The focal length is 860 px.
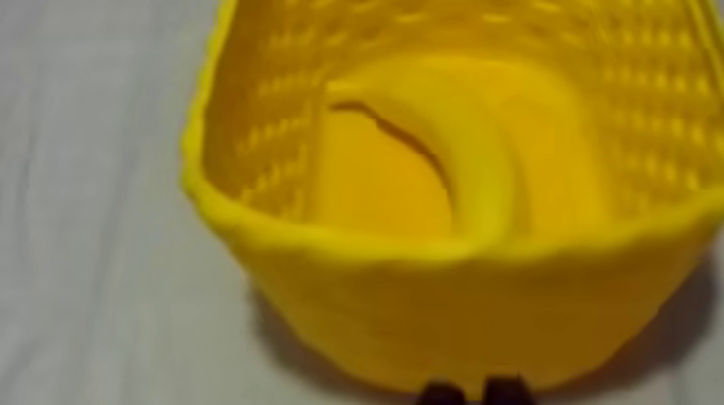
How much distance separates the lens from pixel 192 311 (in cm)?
34.4

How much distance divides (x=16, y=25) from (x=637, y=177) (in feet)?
1.231

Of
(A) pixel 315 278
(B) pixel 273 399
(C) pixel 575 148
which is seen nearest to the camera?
(A) pixel 315 278

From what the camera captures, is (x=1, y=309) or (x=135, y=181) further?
(x=135, y=181)

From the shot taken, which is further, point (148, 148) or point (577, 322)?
point (148, 148)

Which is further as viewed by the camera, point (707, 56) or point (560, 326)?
point (707, 56)

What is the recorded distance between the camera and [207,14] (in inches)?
18.67

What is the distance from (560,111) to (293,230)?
0.211m

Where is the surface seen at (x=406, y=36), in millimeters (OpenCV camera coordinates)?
(21, -81, 415)

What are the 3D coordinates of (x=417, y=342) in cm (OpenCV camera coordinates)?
(1.7, 4.3, 26.2)

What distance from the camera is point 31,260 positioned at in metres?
0.369

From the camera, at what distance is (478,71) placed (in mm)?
419

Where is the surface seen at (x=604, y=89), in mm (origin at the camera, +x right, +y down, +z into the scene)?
(110, -53, 380)

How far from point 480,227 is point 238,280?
0.103 metres

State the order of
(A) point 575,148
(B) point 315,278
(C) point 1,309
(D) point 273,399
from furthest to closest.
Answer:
(A) point 575,148 → (C) point 1,309 → (D) point 273,399 → (B) point 315,278

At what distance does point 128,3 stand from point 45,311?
0.707ft

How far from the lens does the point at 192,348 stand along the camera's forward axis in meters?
0.332

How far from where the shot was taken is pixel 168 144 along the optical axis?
1.343ft

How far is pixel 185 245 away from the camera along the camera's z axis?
367 mm

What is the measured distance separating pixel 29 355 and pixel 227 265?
9.4cm

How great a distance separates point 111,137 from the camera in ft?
1.363

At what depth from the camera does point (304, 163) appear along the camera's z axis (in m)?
0.372

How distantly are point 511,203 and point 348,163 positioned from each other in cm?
7.5
